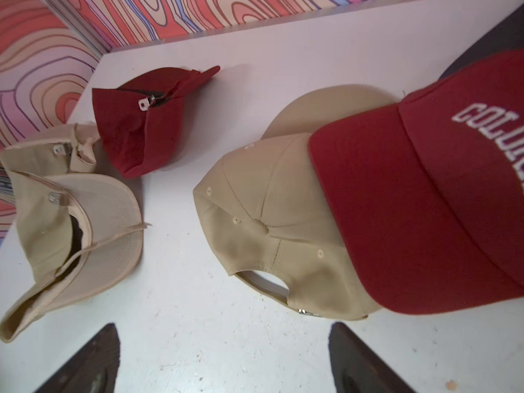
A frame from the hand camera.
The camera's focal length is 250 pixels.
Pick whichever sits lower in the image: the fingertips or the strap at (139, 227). The fingertips.
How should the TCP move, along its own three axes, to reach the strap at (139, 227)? 137 mm to the left, 123 mm down, 257 mm forward.
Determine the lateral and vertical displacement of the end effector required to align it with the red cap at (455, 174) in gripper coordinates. 150 mm to the right, 27 mm up.
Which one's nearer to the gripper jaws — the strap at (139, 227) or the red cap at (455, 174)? The red cap.
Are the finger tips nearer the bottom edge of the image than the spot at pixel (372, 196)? Yes.
